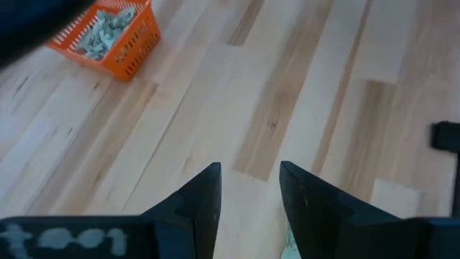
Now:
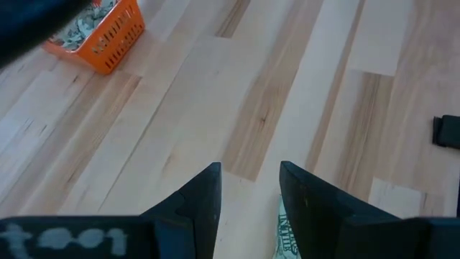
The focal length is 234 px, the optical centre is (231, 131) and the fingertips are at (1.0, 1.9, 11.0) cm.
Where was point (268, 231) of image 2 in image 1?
[279, 230]
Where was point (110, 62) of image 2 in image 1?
[129, 69]
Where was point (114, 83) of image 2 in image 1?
[133, 90]
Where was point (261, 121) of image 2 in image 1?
[272, 126]
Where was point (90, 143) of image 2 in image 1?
[113, 145]
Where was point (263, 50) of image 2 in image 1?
[273, 57]
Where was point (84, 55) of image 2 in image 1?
[107, 64]
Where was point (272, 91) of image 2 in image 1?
[281, 97]
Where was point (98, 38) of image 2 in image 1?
[120, 48]
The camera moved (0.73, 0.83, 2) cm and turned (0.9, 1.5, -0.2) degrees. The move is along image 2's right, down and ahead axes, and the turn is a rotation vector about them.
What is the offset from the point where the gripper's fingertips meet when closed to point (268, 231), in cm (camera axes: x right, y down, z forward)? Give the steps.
In image 1: (279, 230)
Lens distortion: small
Without the rotation = (279, 230) rotated by (-0.9, -1.5, 0.2) degrees = (273, 234)
Shift in x = 273 - 268 = 5 px, too small to triangulate
Depth ≈ 18.6 cm
Right of the camera = (x - centre x) * depth / focal length = (268 - 231) * 18.6 / 234 = 2.9 cm
Down from the camera = (y - centre y) * depth / focal length = (231 - 131) * 18.6 / 234 = 7.9 cm
From the fingertips = (right, down, depth) - fingertips = (2.9, 7.9, 18.6) - (1.0, 1.9, 11.0) = (1.9, 6.0, 7.6) cm
Between the fingers? no
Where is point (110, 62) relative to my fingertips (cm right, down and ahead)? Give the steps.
In image 1: (129, 69)
Lens distortion: small, but the parallax is too slight for a reliable depth
Depth ≈ 29.3 cm
Right of the camera ≈ -15.4 cm
Down from the camera ≈ -8.8 cm
From the fingertips = (right, down, depth) - fingertips = (-15.4, -8.8, 29.3) - (1.0, 1.9, 11.0) = (-16.4, -10.7, 18.3) cm
Between the fingers? no
